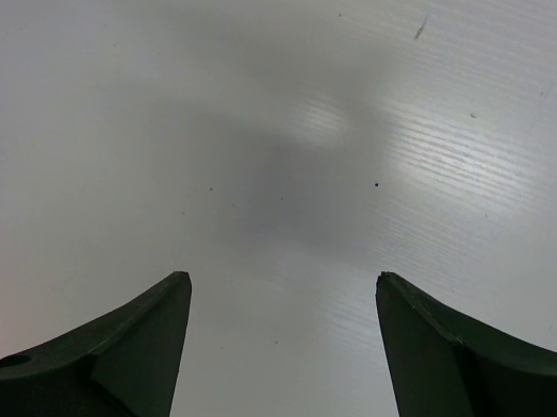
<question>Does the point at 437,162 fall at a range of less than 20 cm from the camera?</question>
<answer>nope</answer>
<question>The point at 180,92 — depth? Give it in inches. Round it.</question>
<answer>10 in</answer>
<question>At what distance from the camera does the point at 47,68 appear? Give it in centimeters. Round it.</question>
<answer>28 cm</answer>
